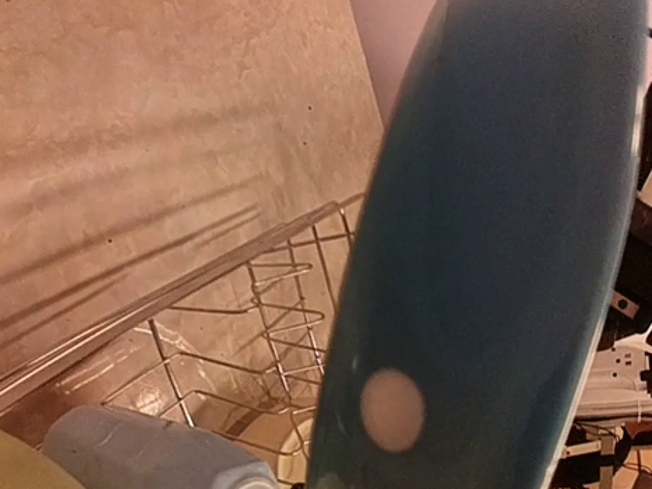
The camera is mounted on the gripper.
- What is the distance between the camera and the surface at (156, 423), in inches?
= 8.4
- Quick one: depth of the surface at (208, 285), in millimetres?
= 370
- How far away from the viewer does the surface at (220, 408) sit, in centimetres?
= 36.7
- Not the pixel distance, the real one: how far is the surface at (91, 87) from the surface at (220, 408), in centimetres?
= 25.2
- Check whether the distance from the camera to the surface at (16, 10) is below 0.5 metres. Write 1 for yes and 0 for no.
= 1
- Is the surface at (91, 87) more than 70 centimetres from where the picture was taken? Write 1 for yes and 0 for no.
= 0
